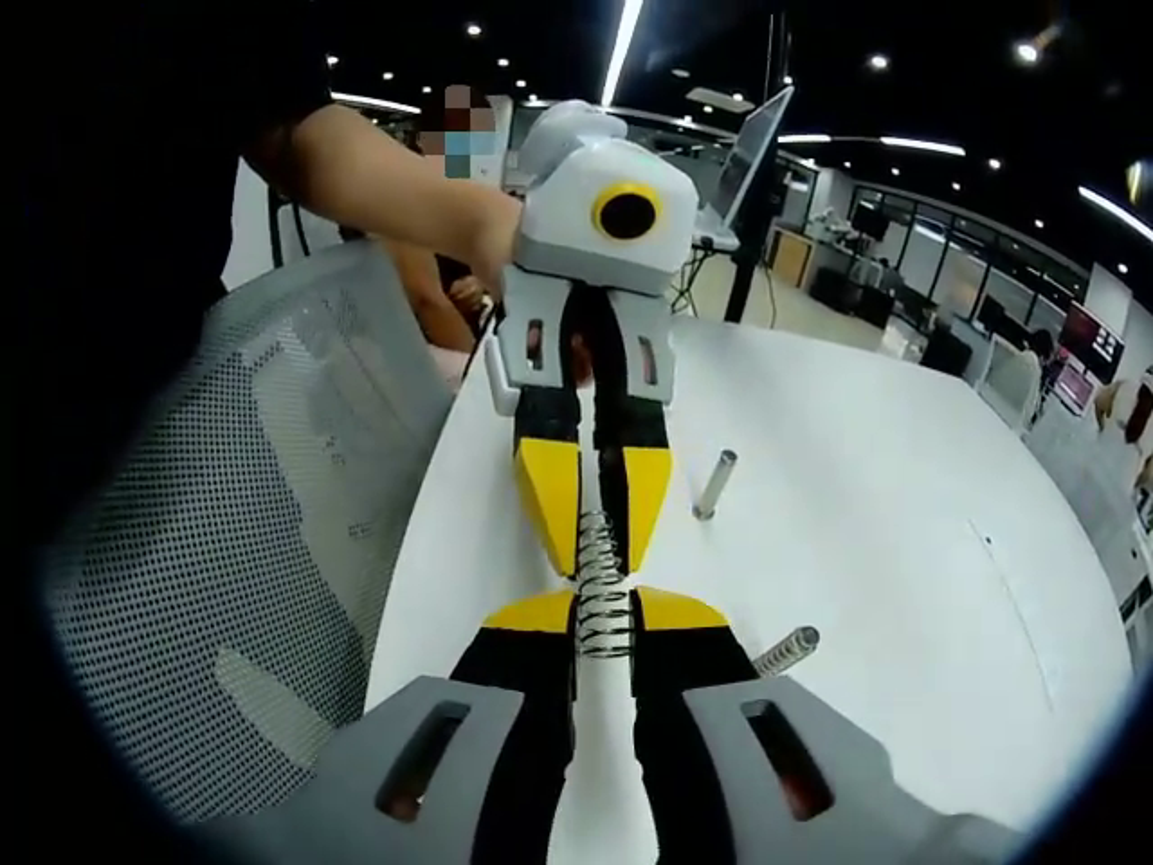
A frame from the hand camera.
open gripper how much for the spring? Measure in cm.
1.8 cm
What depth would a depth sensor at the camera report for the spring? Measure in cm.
12.1 cm
